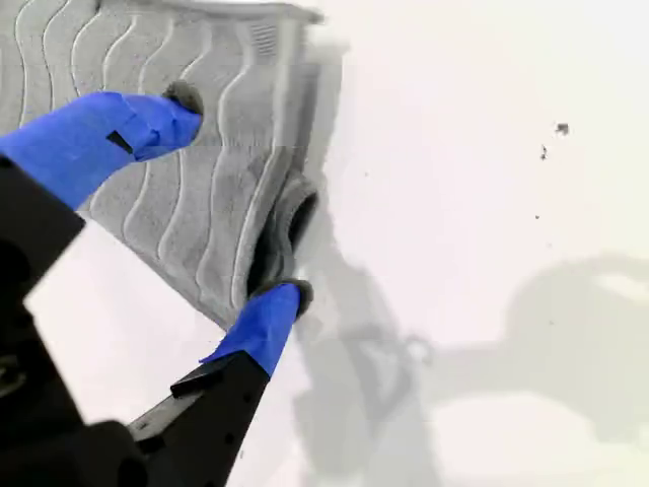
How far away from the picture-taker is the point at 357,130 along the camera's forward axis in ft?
0.56

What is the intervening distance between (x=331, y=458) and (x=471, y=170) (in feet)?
0.41

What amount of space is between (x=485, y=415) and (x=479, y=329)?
1.18 inches

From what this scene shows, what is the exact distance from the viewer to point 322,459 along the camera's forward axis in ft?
0.63

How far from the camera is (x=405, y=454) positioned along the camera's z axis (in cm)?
17.3

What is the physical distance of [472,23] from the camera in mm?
149

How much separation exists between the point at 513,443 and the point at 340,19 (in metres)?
0.16

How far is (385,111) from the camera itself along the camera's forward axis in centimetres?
16.5

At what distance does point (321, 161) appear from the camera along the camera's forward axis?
0.18m

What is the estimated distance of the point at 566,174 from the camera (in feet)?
0.46

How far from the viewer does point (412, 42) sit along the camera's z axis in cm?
15.9

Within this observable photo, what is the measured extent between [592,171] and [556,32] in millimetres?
43

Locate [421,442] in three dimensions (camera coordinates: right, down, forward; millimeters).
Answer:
(34, 74, 169)

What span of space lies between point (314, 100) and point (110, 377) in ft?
0.63

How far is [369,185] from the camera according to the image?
170mm

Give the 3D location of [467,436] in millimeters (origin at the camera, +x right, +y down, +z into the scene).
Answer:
(49, 68, 161)

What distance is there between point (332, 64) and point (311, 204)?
0.05 m

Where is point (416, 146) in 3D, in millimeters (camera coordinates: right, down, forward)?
(31, -34, 161)
